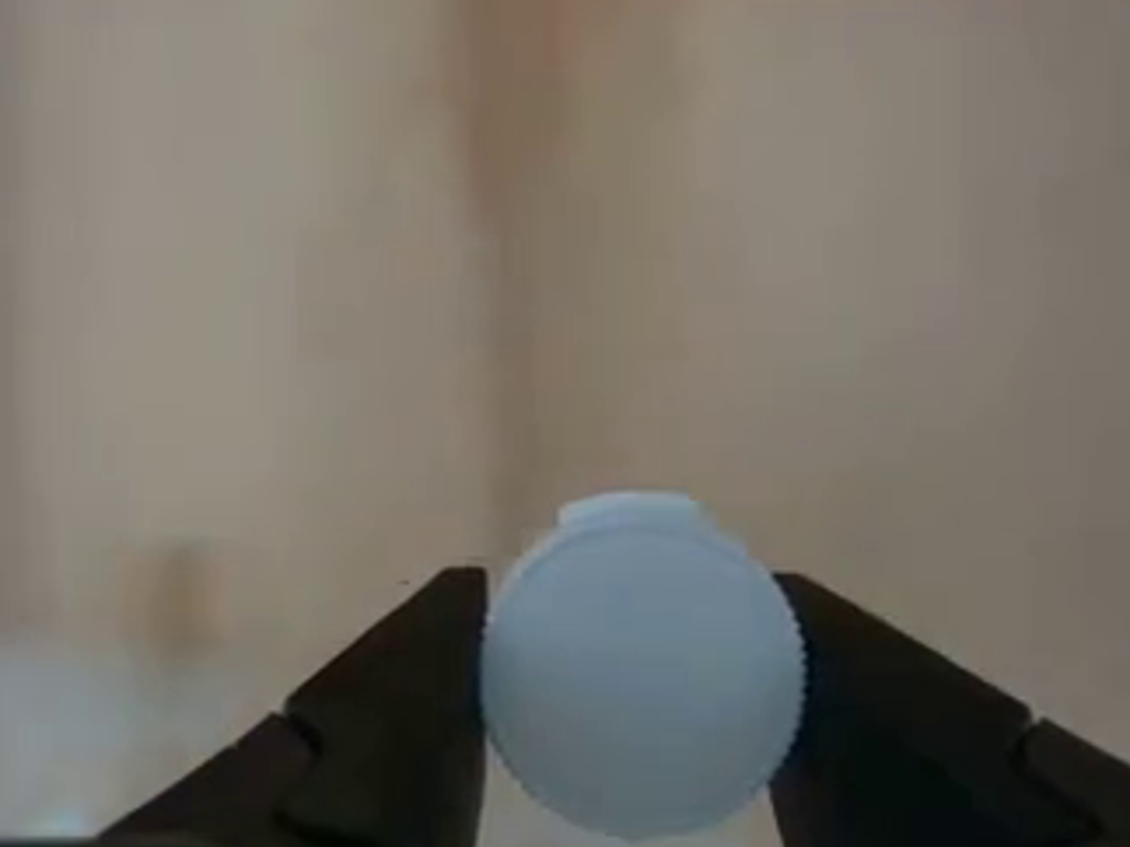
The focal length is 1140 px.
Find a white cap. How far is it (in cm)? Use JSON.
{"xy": [641, 642], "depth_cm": 9.3}
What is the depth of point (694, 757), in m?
0.094
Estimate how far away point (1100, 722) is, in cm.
19.9
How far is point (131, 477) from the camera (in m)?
0.256
